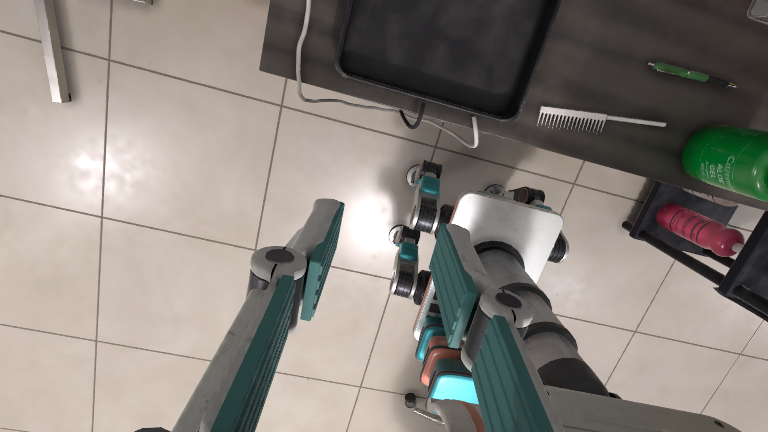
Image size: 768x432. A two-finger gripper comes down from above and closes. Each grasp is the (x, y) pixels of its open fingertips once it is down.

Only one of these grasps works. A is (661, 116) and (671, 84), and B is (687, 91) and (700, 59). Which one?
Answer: B

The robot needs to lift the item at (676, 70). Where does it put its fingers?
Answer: [[686, 87], [697, 62]]

